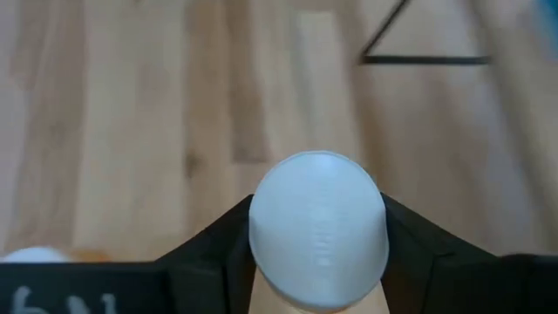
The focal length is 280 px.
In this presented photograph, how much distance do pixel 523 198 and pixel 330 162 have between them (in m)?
0.34

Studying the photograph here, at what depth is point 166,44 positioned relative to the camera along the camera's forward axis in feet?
0.97

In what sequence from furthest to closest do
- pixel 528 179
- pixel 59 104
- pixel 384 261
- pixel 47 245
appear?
pixel 528 179 > pixel 59 104 > pixel 47 245 > pixel 384 261

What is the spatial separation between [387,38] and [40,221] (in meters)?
0.40

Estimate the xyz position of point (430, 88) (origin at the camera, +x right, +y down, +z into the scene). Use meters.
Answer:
(0.175, -0.085, 0.338)

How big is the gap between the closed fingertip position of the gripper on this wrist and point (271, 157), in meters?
0.17

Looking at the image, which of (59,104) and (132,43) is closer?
(59,104)

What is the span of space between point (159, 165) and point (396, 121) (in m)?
0.25

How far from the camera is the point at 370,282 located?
86 mm

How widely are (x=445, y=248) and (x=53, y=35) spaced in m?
0.37

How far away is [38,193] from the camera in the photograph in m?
0.23

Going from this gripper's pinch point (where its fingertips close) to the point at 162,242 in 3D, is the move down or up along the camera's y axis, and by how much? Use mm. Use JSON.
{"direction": "down", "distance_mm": 52}

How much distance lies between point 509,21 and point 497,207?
0.908 feet

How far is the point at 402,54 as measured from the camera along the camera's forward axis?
1.135 feet

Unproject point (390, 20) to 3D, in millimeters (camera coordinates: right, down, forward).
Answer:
(104, -137, 277)

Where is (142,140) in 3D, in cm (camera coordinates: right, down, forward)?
(-13.2, -1.7, 26.2)

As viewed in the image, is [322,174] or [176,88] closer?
[322,174]

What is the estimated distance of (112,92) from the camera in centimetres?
27.1

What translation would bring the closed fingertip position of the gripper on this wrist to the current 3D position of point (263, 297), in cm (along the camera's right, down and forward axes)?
(-2.8, 10.0, 13.2)

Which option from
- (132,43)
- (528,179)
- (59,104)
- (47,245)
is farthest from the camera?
(528,179)

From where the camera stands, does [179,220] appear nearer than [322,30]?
Yes

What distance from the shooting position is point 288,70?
0.31 meters

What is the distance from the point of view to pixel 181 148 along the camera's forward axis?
266mm

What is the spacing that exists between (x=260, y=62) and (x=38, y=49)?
215 millimetres

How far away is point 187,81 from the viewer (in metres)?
0.29

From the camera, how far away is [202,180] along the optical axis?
0.26m

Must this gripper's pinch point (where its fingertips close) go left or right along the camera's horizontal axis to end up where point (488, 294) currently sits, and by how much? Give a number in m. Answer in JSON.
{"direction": "right", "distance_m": 0.024}
